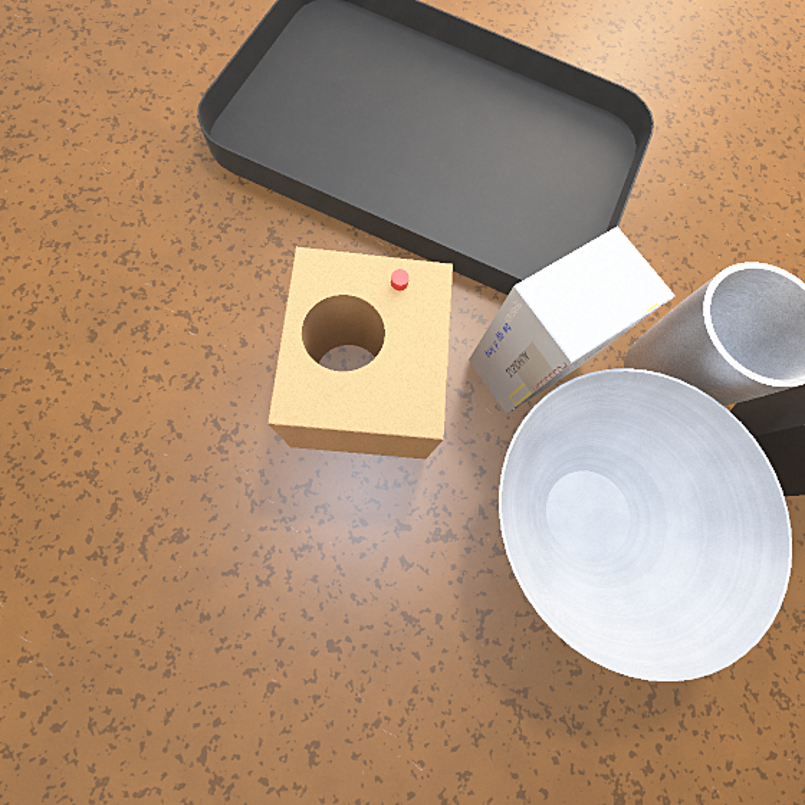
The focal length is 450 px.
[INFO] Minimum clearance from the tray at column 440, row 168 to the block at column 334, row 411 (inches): 1.7
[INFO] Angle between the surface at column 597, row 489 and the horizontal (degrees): 0
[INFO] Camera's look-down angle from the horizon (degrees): 74
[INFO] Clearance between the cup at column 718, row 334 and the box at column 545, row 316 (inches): 1.1
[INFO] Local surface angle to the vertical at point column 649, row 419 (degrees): 36
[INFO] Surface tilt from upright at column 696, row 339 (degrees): 1
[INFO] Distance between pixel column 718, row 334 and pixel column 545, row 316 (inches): 6.9
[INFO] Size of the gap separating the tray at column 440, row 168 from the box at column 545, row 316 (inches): 0.2
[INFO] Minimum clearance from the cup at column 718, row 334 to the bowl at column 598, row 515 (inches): 0.3
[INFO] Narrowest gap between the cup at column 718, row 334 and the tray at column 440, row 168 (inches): 2.0
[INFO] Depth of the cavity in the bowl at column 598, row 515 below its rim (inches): 2.6
